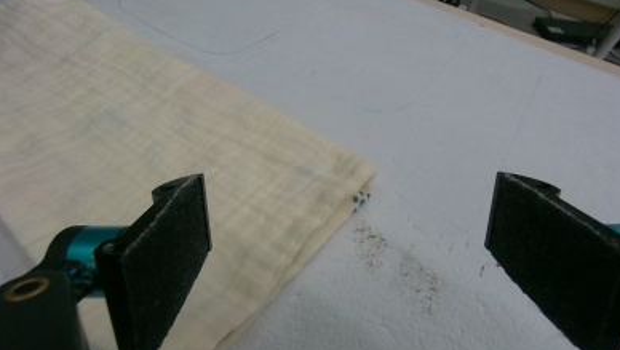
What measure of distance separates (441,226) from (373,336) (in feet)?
0.23

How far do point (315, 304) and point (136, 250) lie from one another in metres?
0.10

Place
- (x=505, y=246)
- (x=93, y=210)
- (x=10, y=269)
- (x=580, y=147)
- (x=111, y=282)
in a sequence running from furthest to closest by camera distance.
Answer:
(x=580, y=147) > (x=93, y=210) > (x=10, y=269) > (x=505, y=246) > (x=111, y=282)

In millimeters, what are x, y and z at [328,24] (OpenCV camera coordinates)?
(17, -137, 318)

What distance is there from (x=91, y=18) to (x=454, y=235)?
31.9cm

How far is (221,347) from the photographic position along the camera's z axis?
0.14 meters

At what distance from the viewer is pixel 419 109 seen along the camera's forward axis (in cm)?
24.7

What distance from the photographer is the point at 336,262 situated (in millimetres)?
164

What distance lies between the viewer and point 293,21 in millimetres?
317

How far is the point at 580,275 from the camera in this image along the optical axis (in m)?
0.07

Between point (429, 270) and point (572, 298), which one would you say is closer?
point (572, 298)

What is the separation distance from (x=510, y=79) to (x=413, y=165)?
14.7 cm

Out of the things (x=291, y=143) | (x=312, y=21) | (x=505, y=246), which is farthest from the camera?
(x=312, y=21)

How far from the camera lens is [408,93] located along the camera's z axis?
0.849ft

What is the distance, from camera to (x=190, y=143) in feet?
0.68

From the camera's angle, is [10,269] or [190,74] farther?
[190,74]

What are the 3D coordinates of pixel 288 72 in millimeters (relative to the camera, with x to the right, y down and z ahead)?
(-16, -77, 264)

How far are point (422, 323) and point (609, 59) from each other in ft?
7.01

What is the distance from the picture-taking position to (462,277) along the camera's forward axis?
0.17 meters

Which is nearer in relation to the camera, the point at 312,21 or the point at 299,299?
the point at 299,299

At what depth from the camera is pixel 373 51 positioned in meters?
0.29

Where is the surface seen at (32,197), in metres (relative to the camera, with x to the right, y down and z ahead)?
(-0.139, 0.011, 0.173)
